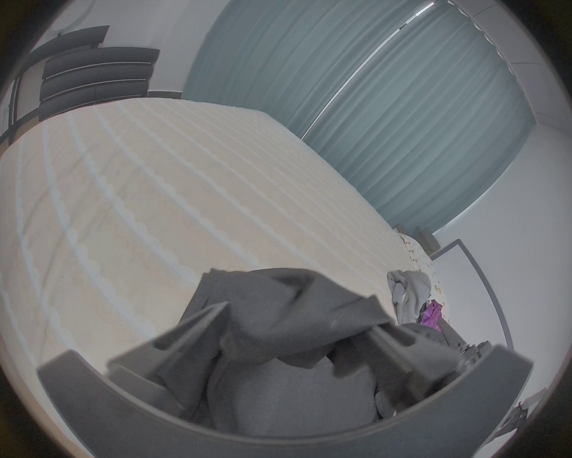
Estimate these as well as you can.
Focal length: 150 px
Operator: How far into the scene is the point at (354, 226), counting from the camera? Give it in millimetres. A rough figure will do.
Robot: 564 mm.
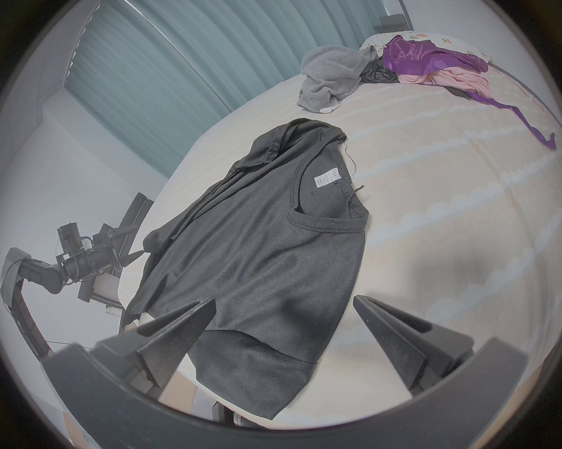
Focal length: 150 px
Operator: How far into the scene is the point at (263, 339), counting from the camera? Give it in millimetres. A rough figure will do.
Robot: 113 mm.
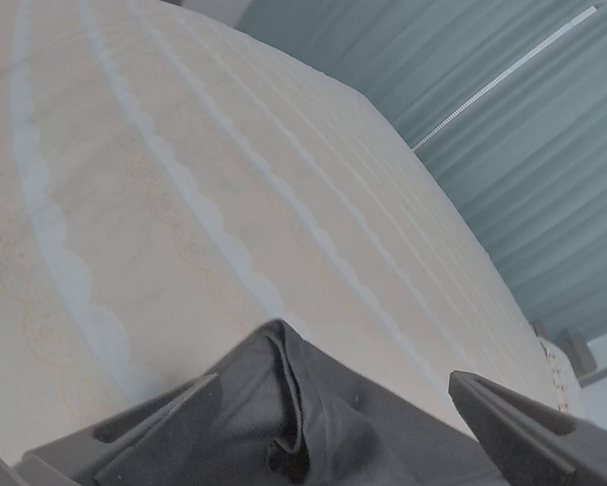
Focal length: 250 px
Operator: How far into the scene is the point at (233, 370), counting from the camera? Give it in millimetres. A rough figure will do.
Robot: 102 mm.
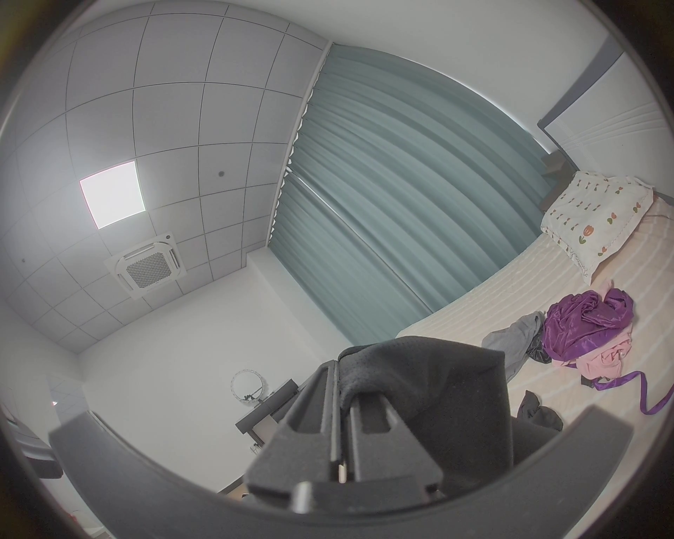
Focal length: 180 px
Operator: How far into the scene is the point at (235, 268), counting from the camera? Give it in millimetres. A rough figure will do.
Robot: 3191 mm.
